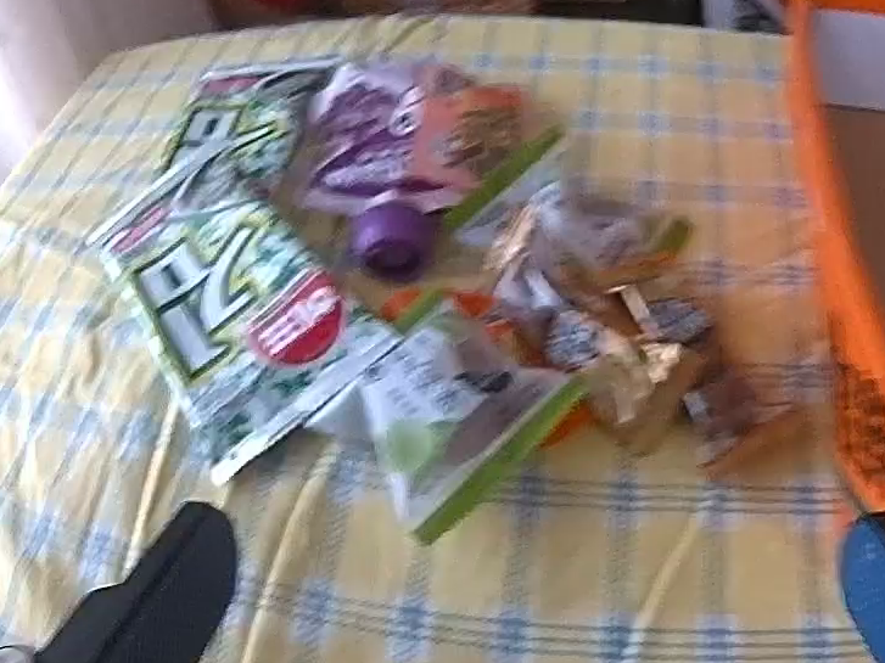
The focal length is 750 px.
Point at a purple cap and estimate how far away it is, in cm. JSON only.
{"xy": [393, 237], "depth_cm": 26.8}
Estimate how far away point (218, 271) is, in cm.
26.9
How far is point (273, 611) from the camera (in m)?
0.202
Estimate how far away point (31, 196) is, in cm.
35.1
